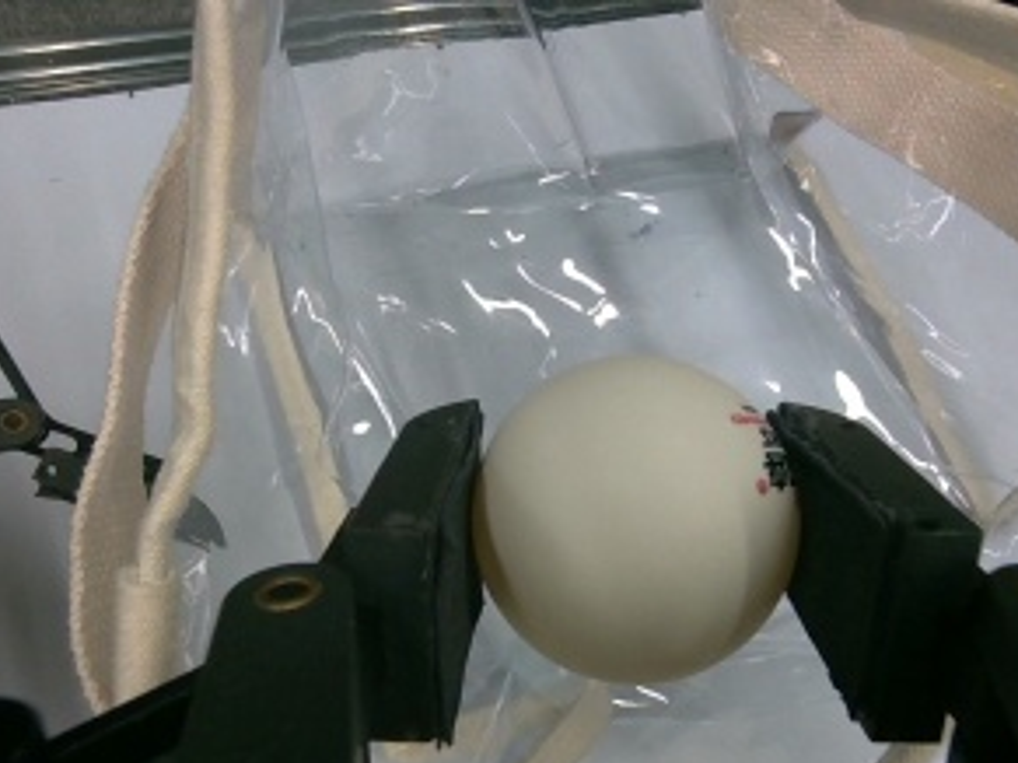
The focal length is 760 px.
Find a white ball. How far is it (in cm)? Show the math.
Location: (634, 512)
Opposite edges: (477, 519), (795, 519)
Span in pixels = 795 − 477 = 318 px
True span ≈ 3.6 cm
Distance = focal length × true span ÷ span in pixels = 760 × 3.6 ÷ 318 = 8.6 cm
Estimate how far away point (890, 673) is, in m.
0.073
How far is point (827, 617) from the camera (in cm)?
8.1
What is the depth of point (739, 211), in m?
0.337
